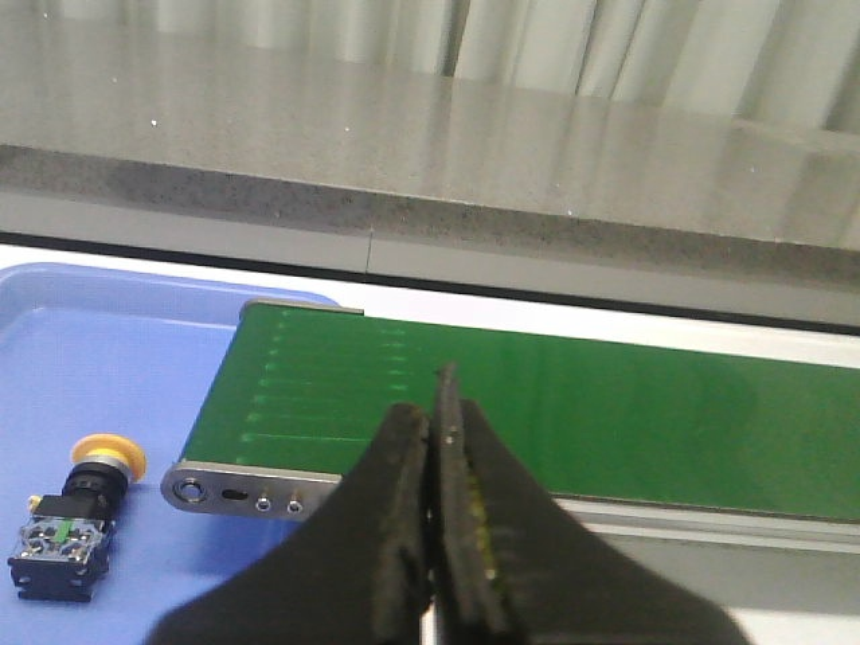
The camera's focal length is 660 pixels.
Does the part of the blue tray @ column 109, row 350 lie within pixel columns 0 to width / 2? -> yes
If each half of the frame held a separate inventory, which half's inventory, right or left, would be missing the blue tray @ column 109, row 350? -> right
